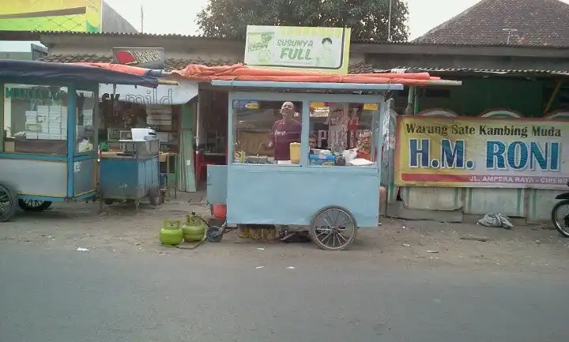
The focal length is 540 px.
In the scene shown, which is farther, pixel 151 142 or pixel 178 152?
pixel 178 152

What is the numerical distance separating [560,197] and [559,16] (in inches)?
698

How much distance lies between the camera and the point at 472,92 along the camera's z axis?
1212cm

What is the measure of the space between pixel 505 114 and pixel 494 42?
12.9 metres

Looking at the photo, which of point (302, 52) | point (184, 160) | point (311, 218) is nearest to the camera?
point (311, 218)

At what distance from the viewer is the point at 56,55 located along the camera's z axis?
499 inches

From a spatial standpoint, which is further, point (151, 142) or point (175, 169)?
point (175, 169)

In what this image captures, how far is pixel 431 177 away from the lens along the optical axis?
30.9 ft

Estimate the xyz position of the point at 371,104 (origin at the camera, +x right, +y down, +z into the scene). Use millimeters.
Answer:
(1176, -894, 7230)

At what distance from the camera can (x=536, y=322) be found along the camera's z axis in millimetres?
4711

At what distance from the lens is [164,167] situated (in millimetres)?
12484

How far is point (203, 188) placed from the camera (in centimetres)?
1266

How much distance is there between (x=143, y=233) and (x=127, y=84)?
97.3 inches

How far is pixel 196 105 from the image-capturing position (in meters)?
12.3

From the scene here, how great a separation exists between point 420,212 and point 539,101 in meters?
4.66

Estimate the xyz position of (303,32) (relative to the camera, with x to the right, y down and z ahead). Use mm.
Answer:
(344, -2455, 9531)

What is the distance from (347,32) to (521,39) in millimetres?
14758

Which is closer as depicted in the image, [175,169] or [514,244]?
[514,244]

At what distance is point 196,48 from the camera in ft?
42.7

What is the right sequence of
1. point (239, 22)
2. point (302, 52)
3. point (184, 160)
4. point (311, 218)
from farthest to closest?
point (239, 22) → point (184, 160) → point (302, 52) → point (311, 218)

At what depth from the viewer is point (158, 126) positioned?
12695 millimetres

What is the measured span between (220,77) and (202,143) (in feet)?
17.4

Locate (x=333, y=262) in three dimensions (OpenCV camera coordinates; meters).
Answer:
(0.61, 1.13, 6.59)
